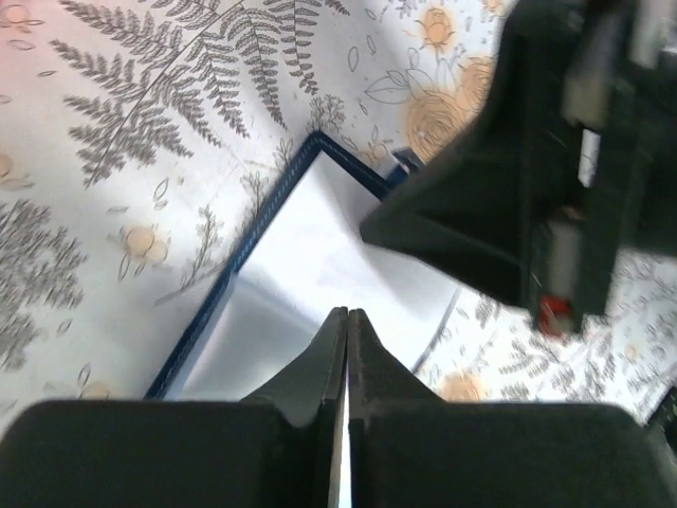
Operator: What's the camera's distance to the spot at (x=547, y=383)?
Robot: roughly 25.7 centimeters
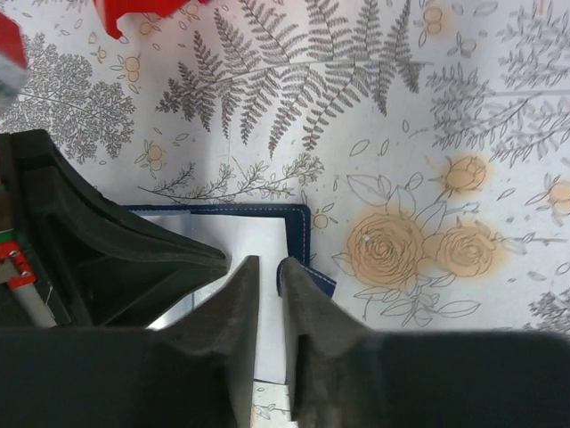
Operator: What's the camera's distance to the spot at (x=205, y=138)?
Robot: roughly 23.6 centimeters
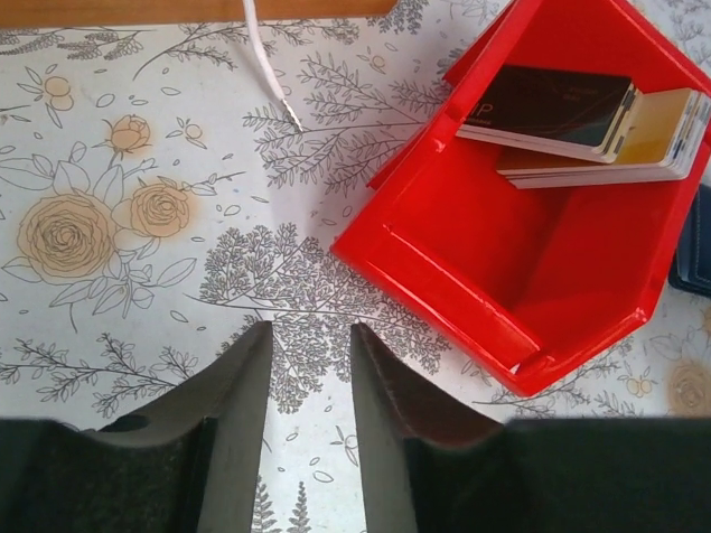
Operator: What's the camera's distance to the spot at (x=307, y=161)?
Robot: roughly 25.1 centimeters
